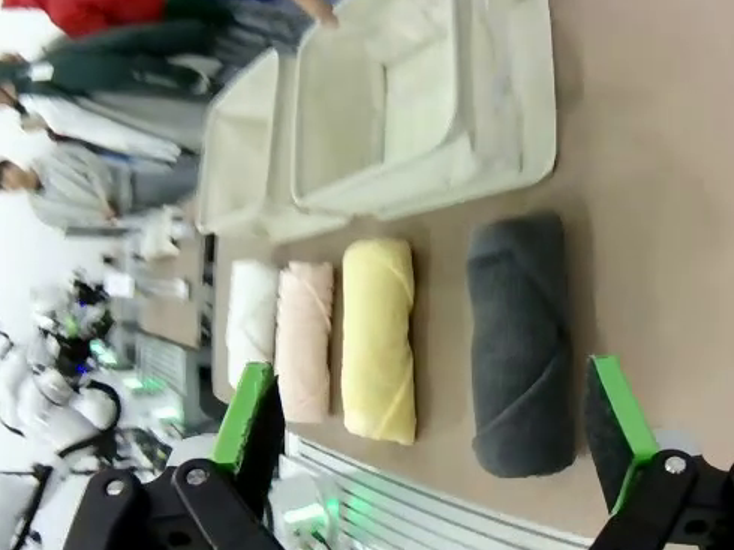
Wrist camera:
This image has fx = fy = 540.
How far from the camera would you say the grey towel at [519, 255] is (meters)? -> 0.415 meters
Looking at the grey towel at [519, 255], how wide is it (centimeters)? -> 8.0 centimeters
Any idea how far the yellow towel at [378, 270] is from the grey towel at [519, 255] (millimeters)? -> 201 millimeters
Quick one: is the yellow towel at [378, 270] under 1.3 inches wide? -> no
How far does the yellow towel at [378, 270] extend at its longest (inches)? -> 8.3 inches
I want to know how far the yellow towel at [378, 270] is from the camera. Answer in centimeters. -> 56.9 centimeters
